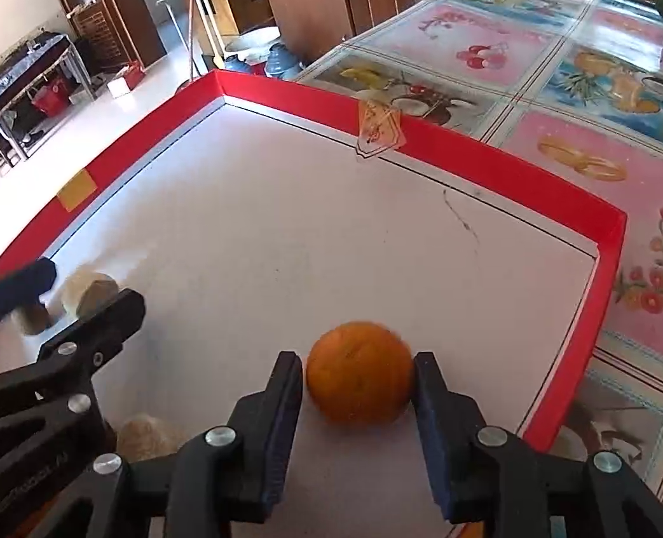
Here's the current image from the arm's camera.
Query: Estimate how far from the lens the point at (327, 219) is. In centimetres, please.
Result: 17.5 centimetres
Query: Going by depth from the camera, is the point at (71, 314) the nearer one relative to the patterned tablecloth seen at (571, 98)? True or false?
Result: True
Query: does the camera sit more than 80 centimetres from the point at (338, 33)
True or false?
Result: True
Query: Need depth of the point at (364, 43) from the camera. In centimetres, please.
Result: 28.3 centimetres
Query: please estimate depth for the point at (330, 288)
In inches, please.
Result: 6.1 inches
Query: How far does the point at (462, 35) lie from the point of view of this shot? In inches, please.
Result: 11.1 inches
